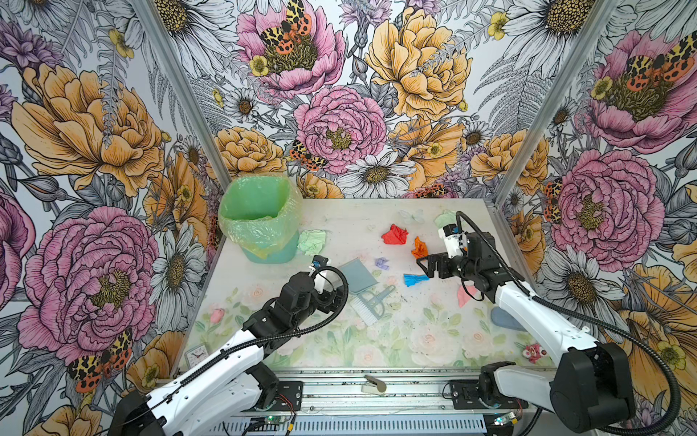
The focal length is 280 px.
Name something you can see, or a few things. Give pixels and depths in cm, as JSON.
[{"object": "beige clip on rail", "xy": [375, 386], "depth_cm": 75.4}]
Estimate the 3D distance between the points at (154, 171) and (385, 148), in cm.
75.0
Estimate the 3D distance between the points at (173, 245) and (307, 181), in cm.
55.2
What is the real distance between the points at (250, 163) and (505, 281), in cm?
98.3
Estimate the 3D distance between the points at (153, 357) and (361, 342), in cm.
57.9
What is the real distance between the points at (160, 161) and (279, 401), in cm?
74.4
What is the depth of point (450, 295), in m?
0.954
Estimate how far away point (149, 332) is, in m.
0.742
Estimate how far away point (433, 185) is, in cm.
122.5
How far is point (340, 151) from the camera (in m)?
1.077
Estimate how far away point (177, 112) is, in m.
0.867
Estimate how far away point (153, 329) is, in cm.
75.8
